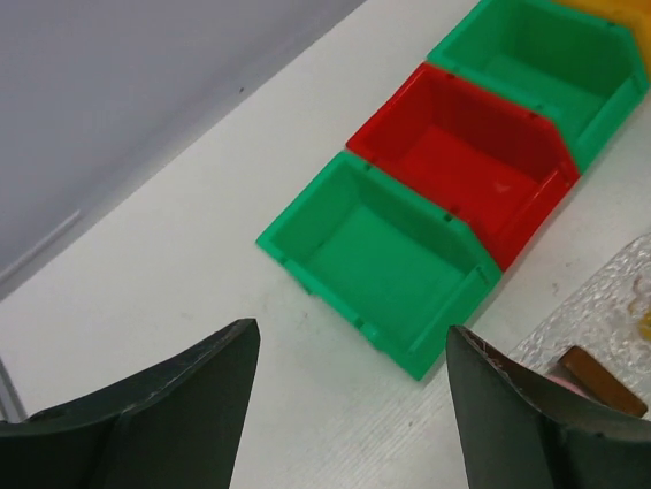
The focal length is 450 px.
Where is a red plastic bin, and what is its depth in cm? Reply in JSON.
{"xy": [481, 155], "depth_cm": 47.2}
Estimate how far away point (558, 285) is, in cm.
41.0
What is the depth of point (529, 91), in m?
0.489
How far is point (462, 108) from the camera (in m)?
0.439
